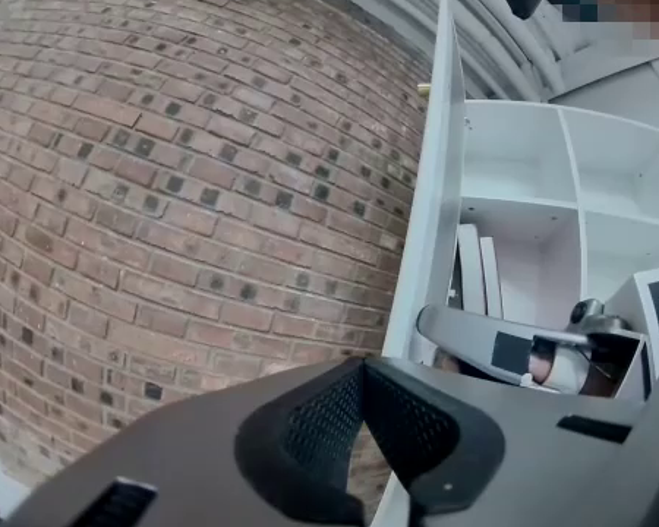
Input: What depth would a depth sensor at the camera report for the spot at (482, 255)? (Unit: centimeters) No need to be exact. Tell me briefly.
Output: Approximately 43 cm.
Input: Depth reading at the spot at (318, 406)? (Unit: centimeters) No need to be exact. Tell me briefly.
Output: Roughly 8 cm from the viewpoint.
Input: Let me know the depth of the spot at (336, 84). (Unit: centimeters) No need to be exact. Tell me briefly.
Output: It's 59 cm away.
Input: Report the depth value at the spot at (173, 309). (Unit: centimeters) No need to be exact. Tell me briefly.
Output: Looks like 45 cm.
